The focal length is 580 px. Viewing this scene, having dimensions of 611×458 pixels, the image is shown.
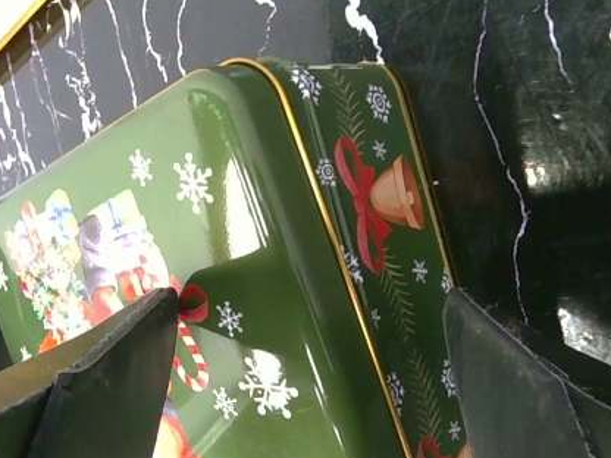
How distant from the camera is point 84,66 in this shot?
0.31m

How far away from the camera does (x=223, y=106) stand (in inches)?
5.10

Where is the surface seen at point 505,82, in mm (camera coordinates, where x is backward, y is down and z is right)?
(-151, -39, 53)

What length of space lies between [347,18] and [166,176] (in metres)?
0.08

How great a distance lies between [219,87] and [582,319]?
0.358 feet

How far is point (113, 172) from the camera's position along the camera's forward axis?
0.16 m

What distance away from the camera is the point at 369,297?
139 millimetres

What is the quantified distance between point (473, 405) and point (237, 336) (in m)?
0.06

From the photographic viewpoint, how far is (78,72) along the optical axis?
0.31 meters

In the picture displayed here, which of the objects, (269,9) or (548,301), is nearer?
(548,301)

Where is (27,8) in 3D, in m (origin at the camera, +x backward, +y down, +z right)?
(-0.313, -0.120, -0.152)

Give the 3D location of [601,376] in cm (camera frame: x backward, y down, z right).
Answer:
(-8.7, 2.3, 4.5)

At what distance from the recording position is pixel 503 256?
161 millimetres

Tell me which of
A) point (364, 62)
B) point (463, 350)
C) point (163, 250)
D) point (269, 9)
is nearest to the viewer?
point (463, 350)

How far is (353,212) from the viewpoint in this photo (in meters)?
0.14

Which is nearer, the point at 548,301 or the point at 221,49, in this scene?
the point at 548,301

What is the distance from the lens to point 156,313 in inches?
5.21

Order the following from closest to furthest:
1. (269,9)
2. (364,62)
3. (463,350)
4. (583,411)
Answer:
(583,411) → (463,350) → (364,62) → (269,9)

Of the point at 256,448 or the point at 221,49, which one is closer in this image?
the point at 256,448

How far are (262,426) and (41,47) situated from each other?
0.29 m

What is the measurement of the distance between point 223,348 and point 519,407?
7.6cm

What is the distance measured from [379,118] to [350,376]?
70mm

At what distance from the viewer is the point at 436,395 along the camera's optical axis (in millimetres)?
149
